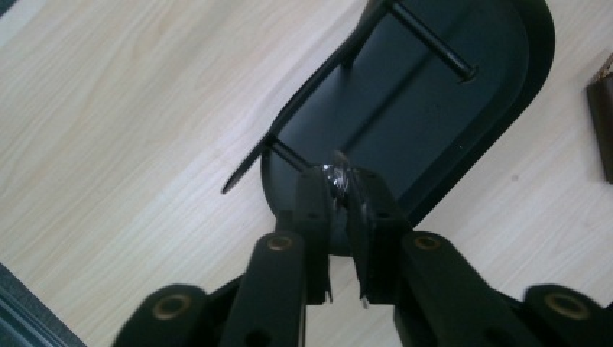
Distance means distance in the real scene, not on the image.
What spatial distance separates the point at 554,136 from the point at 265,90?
0.912 feet

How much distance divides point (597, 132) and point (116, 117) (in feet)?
1.477

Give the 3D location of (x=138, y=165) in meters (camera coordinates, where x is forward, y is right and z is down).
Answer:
(0.294, -0.159, -0.008)

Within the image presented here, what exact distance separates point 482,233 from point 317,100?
0.202m

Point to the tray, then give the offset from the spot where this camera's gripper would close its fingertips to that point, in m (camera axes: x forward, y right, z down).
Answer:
[498, 94], offset (0.180, 0.171, -0.082)

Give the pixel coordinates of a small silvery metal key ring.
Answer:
[336, 180]

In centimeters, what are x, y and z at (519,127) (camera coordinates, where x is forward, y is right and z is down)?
(29.6, 20.2, -4.4)

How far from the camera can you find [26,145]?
29.2 centimetres

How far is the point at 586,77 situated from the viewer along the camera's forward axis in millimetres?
295

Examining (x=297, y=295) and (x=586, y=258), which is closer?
(x=297, y=295)

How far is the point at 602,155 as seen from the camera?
293 millimetres

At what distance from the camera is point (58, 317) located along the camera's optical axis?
0.300 meters

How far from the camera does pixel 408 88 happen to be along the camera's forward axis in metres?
0.292

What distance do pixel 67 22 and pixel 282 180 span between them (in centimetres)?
24.6

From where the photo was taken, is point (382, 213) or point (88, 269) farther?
point (88, 269)

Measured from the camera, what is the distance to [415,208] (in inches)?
11.58

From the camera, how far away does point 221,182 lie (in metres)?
0.295

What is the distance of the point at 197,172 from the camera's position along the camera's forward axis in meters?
0.295

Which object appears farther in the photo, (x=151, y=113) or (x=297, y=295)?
(x=151, y=113)
